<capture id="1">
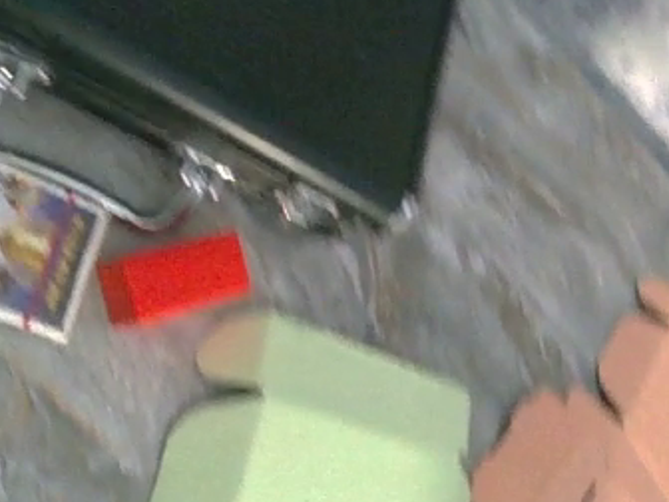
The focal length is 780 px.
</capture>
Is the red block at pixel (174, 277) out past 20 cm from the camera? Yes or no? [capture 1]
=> yes
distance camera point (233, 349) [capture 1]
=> 37 cm
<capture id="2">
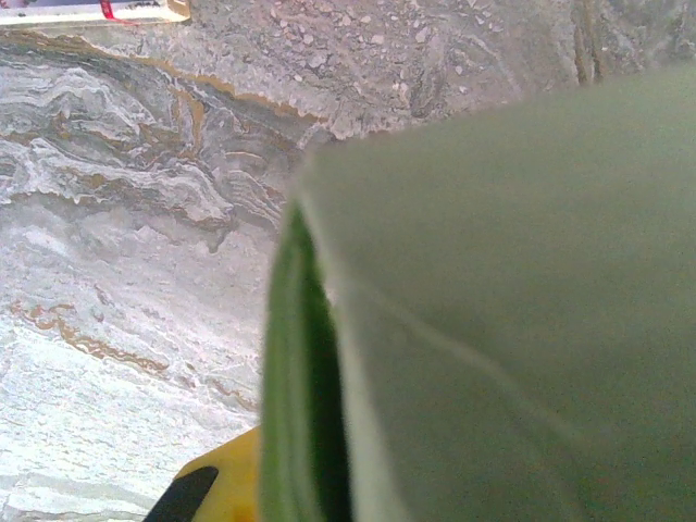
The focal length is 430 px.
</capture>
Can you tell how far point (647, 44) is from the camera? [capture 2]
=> 16 cm
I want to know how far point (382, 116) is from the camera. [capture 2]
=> 16 cm
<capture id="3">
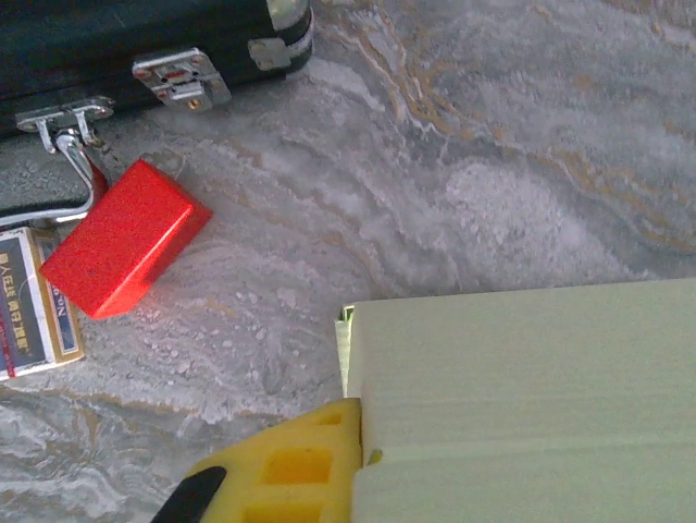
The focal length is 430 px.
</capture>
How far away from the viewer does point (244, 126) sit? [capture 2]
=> 16 cm
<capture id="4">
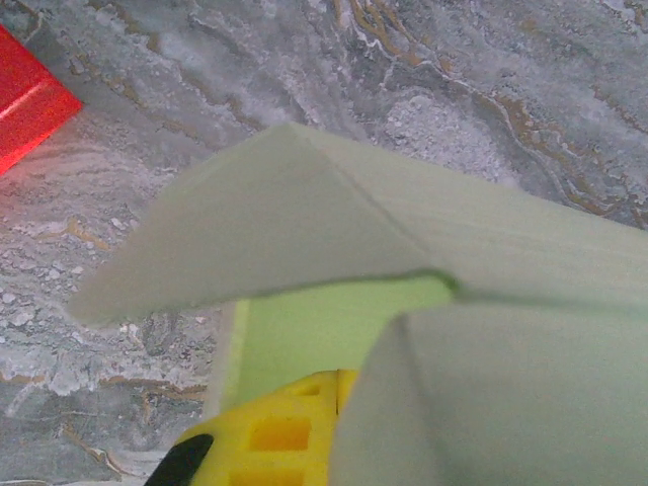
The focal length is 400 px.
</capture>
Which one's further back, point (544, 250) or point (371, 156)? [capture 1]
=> point (544, 250)
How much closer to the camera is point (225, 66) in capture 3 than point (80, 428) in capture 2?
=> 6 cm
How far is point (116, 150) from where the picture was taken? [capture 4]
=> 13 cm
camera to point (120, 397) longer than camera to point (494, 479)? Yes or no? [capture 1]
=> no
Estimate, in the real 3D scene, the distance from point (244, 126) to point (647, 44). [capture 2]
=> 15 cm
